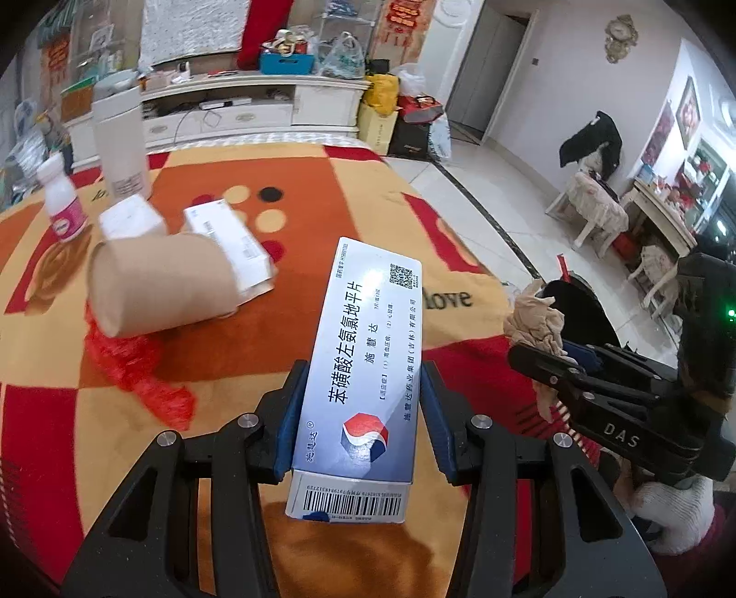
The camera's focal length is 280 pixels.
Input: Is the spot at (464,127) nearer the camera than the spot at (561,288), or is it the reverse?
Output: spot at (561,288)
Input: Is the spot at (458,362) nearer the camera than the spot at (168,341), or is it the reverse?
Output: spot at (168,341)
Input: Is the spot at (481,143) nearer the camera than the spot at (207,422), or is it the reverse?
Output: spot at (207,422)
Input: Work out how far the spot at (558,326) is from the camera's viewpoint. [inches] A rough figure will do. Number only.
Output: 6
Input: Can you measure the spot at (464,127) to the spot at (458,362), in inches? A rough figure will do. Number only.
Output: 157
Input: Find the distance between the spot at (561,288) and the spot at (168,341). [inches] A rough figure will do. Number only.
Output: 19
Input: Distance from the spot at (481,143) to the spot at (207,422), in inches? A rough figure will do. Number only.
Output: 142
